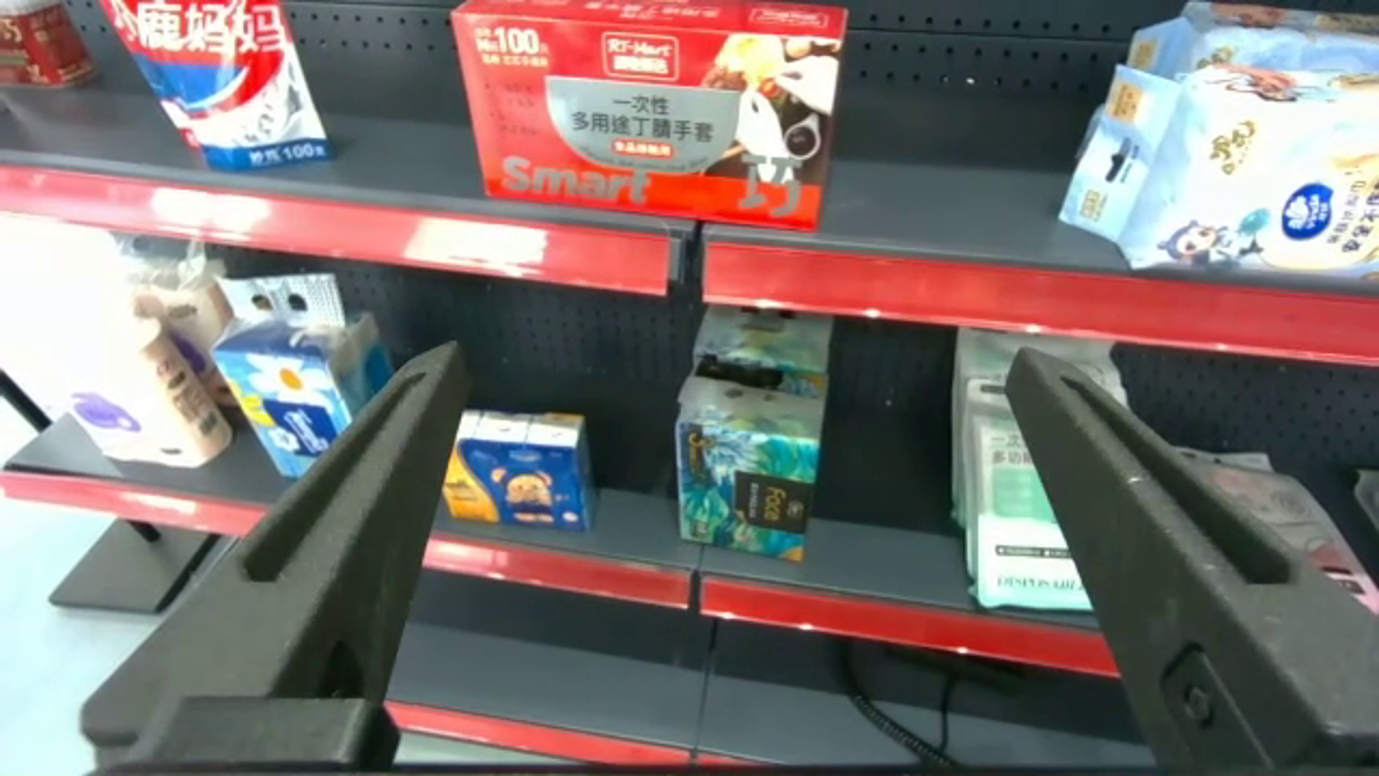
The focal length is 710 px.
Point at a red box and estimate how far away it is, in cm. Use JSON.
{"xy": [647, 108], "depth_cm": 44.2}
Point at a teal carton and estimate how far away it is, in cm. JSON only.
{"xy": [750, 432], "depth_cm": 62.9}
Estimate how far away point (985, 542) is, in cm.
71.1
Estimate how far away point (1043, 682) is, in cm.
101.0
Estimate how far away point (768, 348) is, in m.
0.70
